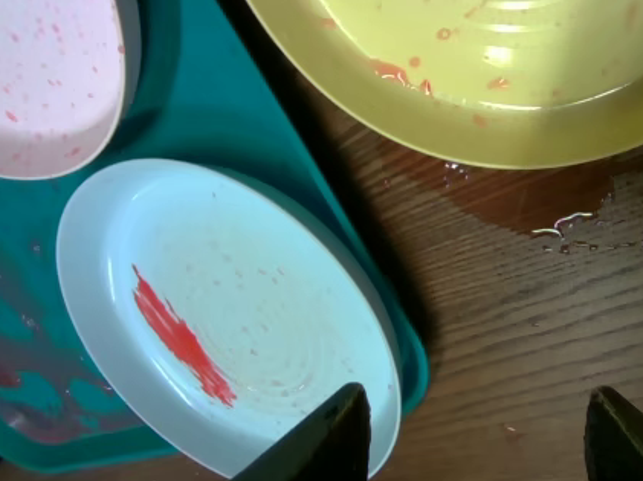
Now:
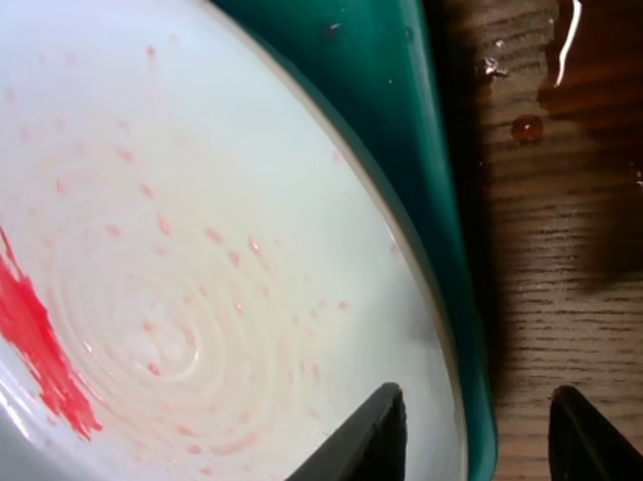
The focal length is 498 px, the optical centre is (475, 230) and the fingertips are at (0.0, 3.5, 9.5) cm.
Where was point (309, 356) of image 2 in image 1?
[321, 322]
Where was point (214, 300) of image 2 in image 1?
[271, 304]
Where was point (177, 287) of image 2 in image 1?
[253, 303]
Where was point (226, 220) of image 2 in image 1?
[265, 263]
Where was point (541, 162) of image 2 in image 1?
[396, 197]
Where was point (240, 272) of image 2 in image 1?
[278, 286]
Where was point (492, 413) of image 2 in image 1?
[422, 336]
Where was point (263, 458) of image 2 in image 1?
[319, 387]
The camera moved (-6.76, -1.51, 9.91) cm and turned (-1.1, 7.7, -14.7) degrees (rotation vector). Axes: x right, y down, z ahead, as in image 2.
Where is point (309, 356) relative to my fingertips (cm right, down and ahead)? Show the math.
Match in image 1: (321, 322)
Lens distortion: small
Corrected for the turn = (321, 322) rotated by (1.1, -7.7, 14.7) degrees = (227, 264)
Parallax in y = 264 - 356 = -92 px
Pixels from centre = 264 - 230 = 34 px
Depth = (focal length * move down - pixels from centre * move ahead) / parallax = (498 * (-1.51) - 34 * 9.91) / (-92) = (-751.98 - 336.94) / (-92) = -1088.92 / (-92) = 11.8 cm
Right of the camera = (x - centre x) * depth / focal length = (309 - 475) * 11.8 / 498 = -3.9 cm
Down from the camera = (y - centre y) * depth / focal length = (356 - 230) * 11.8 / 498 = 3.0 cm
Offset = (right, down, depth) - fingertips = (-3.9, 3.0, 11.8) - (0.0, 3.5, 9.5) = (-3.9, -0.5, 2.3) cm
Between the fingers? no
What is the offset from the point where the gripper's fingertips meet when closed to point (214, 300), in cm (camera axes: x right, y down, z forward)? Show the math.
Match in image 1: (271, 304)
Lens distortion: small
Corrected for the turn = (271, 304) rotated by (1.1, -7.7, 14.7) degrees = (177, 232)
Parallax in y = 232 - 300 = -68 px
Pixels from centre = 232 - 230 = 2 px
Depth = (focal length * move down - pixels from centre * move ahead) / parallax = (498 * (-1.51) - 2 * 9.91) / (-68) = (-751.98 - 19.82) / (-68) = -771.8 / (-68) = 11.3 cm
Right of the camera = (x - centre x) * depth / focal length = (214 - 475) * 11.3 / 498 = -5.9 cm
Down from the camera = (y - centre y) * depth / focal length = (300 - 230) * 11.3 / 498 = 1.6 cm
Offset = (right, down, depth) - fingertips = (-5.9, 1.6, 11.3) - (0.0, 3.5, 9.5) = (-5.9, -1.9, 1.8) cm
Between the fingers? no
